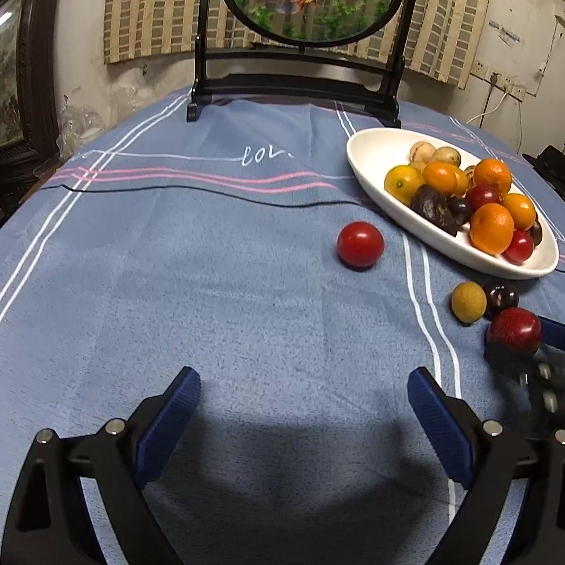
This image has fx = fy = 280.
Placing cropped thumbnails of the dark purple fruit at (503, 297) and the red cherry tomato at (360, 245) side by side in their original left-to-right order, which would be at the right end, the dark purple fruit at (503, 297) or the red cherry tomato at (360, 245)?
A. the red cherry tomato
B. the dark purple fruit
B. the dark purple fruit
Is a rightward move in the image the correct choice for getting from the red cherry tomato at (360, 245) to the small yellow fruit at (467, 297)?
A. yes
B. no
A. yes
